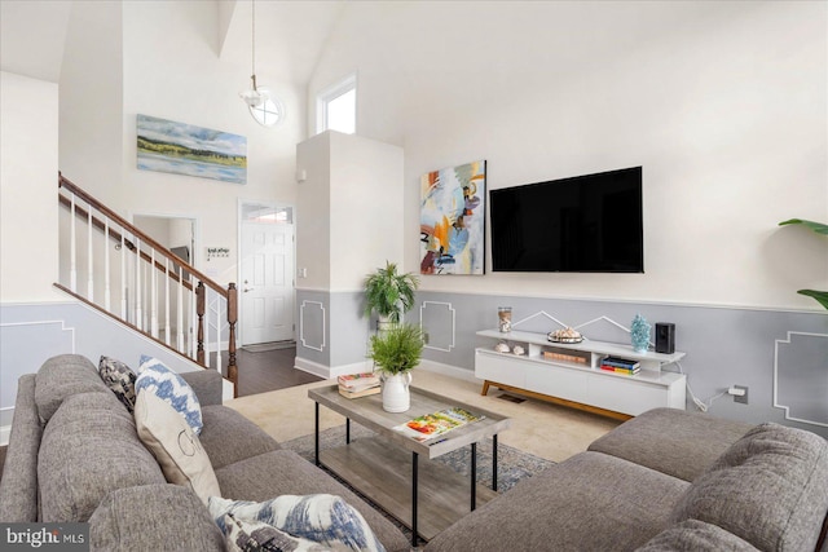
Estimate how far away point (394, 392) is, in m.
2.184
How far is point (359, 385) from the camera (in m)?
2.438
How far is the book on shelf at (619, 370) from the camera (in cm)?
312.9
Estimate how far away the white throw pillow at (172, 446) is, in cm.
123.8
